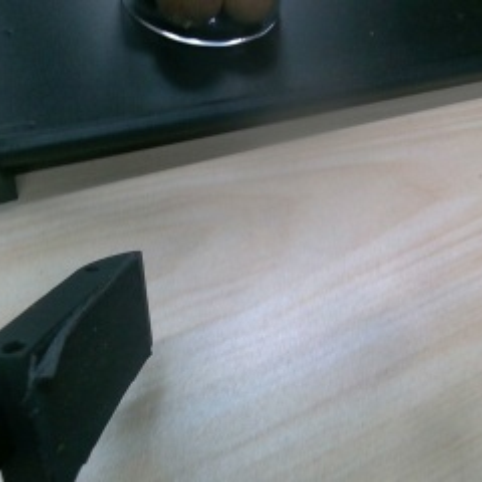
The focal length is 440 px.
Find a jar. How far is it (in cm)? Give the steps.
Pixel: (197, 23)
Endpoints: (141, 23), (276, 23)
Span in the image = 276 − 141 = 135 px
Physical span ≈ 5.3 cm
Depth = focal length × physical span / span in the image = 440 × 5.3 / 135 = 17.3 cm
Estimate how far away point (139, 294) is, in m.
0.087
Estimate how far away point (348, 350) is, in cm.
12.2
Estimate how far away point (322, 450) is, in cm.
10.8
